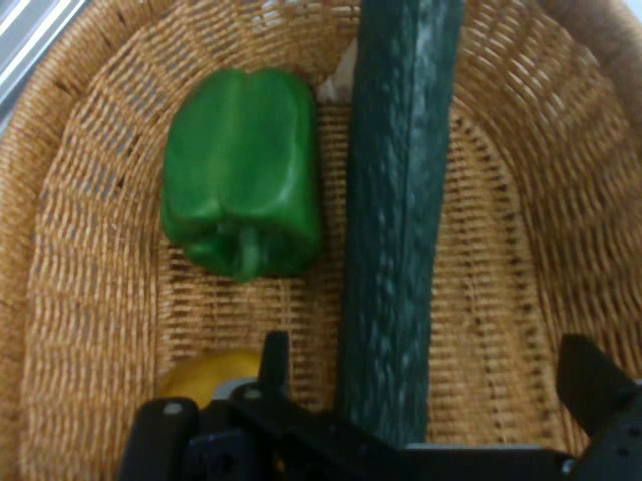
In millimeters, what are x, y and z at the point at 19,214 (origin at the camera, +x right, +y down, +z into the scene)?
(-120, -10, 244)

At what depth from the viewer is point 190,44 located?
0.966 feet

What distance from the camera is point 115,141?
0.949 feet

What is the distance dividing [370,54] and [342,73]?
6.5 centimetres

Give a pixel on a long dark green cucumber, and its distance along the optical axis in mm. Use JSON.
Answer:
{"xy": [396, 200], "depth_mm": 214}

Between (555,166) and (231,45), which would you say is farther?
(231,45)

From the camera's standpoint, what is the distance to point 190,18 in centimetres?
28.8

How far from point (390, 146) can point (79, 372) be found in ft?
0.518

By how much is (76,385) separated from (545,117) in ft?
0.756

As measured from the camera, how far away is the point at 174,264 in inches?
11.40

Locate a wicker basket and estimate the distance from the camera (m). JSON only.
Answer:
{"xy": [90, 300], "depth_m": 0.268}

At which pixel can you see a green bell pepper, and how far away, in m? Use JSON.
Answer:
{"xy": [241, 185], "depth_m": 0.230}

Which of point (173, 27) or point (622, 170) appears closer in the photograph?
point (622, 170)

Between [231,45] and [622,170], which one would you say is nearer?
[622,170]

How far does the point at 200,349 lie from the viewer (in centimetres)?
27.5

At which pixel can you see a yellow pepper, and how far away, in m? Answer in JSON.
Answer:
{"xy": [205, 377], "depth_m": 0.229}

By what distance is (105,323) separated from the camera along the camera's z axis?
0.270 metres

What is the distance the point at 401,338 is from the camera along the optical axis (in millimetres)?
214

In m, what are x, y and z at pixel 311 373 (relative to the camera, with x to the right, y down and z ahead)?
(-0.004, 0.059, 0.267)

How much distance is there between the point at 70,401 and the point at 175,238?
7.8 centimetres

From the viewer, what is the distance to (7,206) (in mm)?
239
